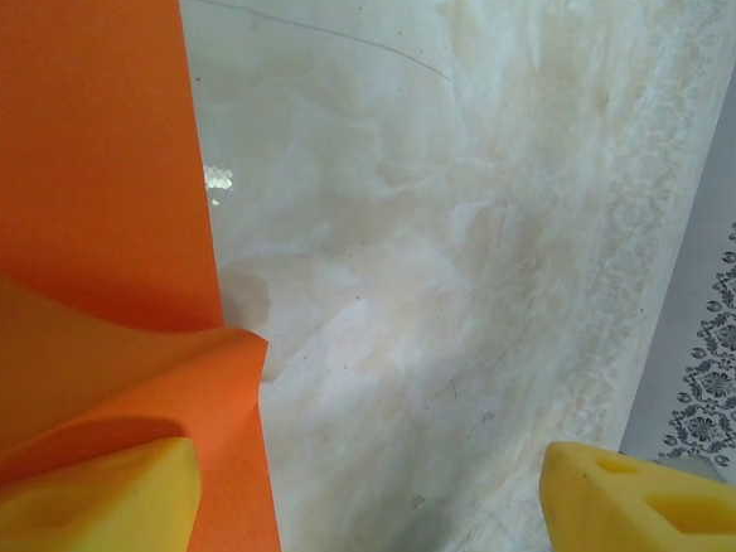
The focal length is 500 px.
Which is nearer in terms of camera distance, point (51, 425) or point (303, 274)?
point (51, 425)

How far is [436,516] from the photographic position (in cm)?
20.4

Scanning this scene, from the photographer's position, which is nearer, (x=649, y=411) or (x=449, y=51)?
(x=449, y=51)

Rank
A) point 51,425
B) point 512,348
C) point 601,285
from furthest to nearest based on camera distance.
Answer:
point 601,285, point 512,348, point 51,425

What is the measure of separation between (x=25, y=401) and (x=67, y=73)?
44 millimetres

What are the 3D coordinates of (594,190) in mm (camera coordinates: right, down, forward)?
(115, -43, 251)

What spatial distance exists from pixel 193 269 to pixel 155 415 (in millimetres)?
25

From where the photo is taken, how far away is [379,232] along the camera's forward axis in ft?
0.41

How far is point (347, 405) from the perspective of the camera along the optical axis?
0.13m

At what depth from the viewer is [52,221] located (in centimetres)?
6.6

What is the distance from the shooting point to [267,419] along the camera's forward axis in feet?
0.36

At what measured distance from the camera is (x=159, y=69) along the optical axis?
0.235ft

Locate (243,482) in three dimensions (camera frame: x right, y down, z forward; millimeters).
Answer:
(-27, 44, 105)

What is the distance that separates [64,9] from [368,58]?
0.06 m

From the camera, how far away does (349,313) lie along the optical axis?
0.12m

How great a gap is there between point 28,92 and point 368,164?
69 millimetres

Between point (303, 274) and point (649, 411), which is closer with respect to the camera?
point (303, 274)

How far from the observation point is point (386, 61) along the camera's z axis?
0.363 ft

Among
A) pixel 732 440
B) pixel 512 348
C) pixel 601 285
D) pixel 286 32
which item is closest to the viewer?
pixel 286 32

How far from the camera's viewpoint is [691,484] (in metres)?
0.07

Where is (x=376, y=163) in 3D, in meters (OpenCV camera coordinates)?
(0.002, -0.026, 0.117)

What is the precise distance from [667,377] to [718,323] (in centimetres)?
8.8

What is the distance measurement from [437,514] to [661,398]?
538 mm
